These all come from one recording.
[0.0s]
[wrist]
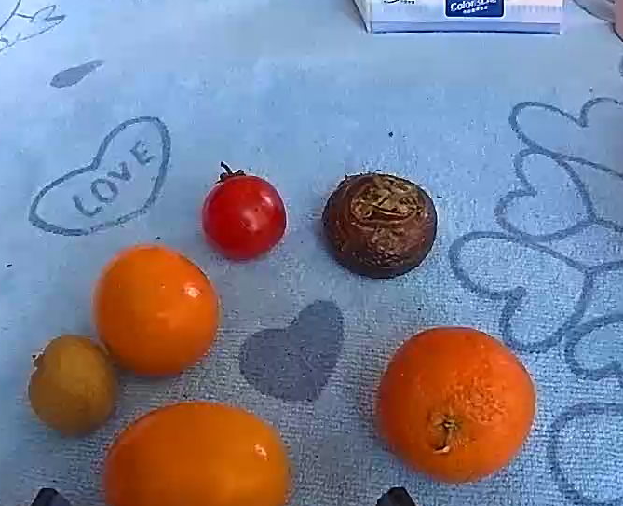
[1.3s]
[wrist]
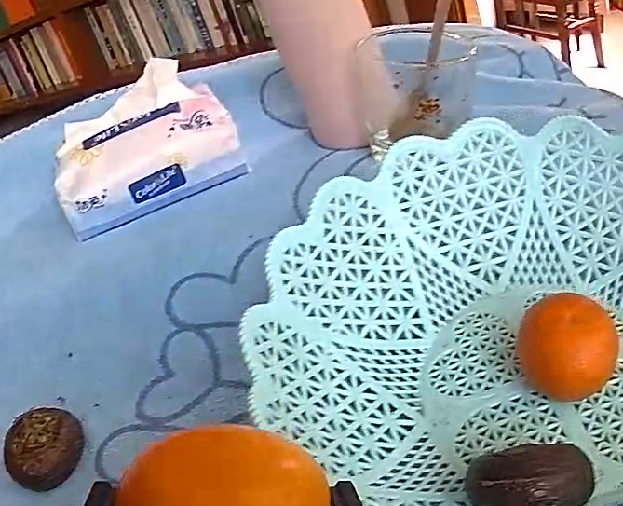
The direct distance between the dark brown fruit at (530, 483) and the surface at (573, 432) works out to 5.1 centimeters.
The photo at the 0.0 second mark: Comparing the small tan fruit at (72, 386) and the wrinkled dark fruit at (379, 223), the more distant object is the wrinkled dark fruit.
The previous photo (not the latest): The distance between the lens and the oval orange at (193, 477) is 11.3 centimeters.
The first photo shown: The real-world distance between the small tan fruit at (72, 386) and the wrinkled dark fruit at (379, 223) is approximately 10.5 centimeters.
